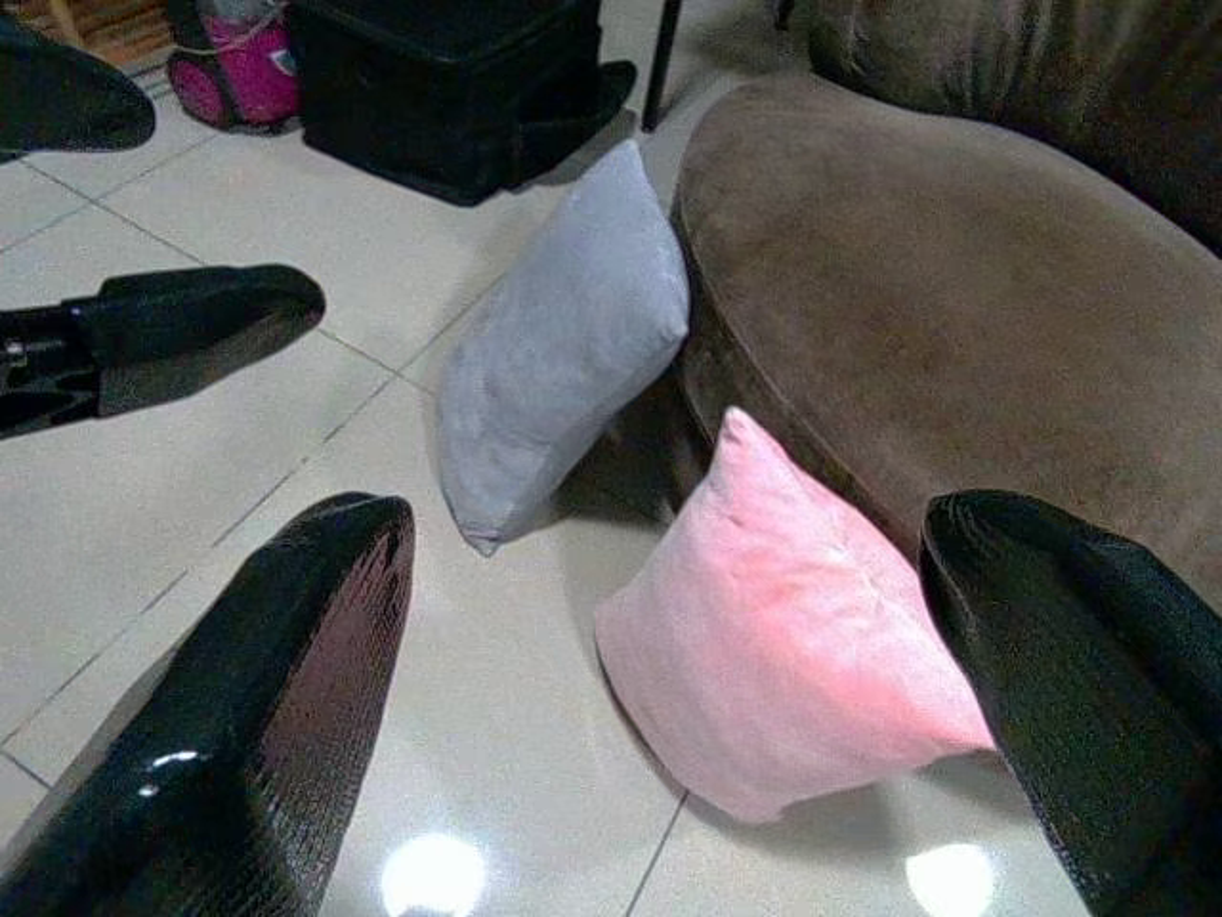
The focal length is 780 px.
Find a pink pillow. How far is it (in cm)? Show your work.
Position in the image: (774, 640)
Endpoints: (695, 489), (840, 790)
Size in the image = sqrt((840 - 695)^2 + (790 - 489)^2) = 334 px
Real size: about 23.7 cm
Distance from the camera = focal length * real size / size in the image = 780 * 23.7 / 334 = 55.3 cm
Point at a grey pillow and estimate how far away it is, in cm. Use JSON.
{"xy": [556, 333], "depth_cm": 71.6}
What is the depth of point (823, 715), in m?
0.50
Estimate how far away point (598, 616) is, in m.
0.78
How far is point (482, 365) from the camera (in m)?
0.79
